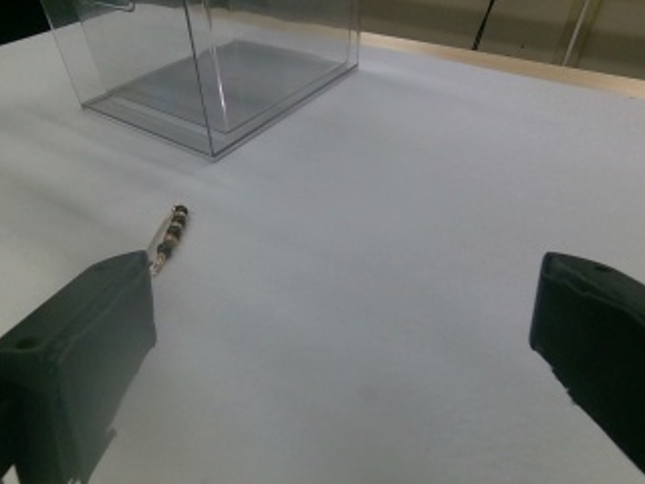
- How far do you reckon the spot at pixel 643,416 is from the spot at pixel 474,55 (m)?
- ~0.475 metres.
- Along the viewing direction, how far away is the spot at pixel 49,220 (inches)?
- ~9.6 inches.
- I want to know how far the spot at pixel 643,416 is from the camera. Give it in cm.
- ~7.1 centimetres.
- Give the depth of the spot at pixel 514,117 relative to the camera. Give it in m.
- ~0.320 metres.
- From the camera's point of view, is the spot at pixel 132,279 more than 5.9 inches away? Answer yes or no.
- No.
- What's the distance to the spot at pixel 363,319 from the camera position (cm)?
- ~19.1 centimetres.
